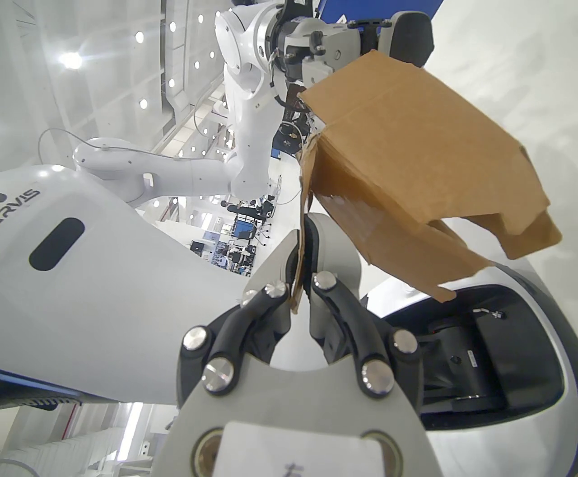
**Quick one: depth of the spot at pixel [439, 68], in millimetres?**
Somewhere near 403 mm.

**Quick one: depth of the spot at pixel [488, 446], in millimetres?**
Somewhere near 379 mm.

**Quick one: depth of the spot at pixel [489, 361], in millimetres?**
Somewhere near 510 mm.

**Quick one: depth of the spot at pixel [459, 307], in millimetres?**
Somewhere near 576 mm.

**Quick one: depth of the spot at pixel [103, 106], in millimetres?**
Somewhere near 3876 mm.

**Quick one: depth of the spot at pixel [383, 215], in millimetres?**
Somewhere near 115 mm.

